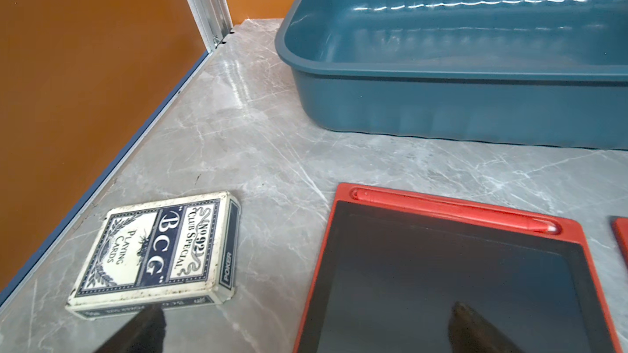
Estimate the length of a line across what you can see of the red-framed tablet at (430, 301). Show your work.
Real span ≈ 14.9 cm
Opposite edges: (306, 301), (605, 301)
Span in pixels = 605 - 306 = 299 px
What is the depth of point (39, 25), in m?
0.253
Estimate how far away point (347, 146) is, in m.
0.241
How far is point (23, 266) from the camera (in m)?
0.255
